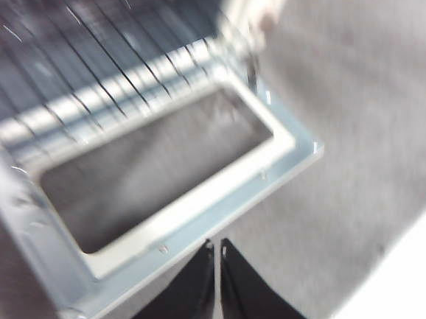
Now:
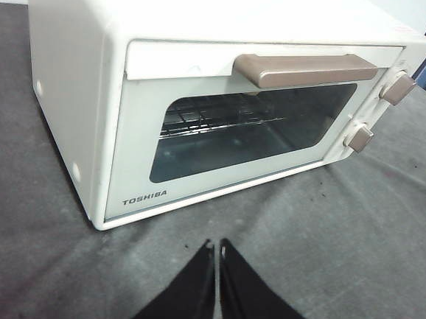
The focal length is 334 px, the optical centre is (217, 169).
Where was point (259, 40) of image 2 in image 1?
out of view
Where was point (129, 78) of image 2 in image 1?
out of view
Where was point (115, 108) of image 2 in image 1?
out of view
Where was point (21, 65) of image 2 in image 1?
out of view
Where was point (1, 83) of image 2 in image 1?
out of view
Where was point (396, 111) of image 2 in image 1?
out of view
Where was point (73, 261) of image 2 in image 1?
out of view
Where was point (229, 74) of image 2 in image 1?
out of view
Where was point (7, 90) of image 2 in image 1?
out of view
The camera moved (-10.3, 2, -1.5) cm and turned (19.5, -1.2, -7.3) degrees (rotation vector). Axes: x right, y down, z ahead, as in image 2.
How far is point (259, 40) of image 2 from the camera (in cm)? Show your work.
Same point in image 1: out of view, so can't triangulate
Depth by eye ≈ 22.2 cm
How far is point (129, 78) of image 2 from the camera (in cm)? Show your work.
Same point in image 1: out of view, so can't triangulate
Depth by eye ≈ 19.1 cm
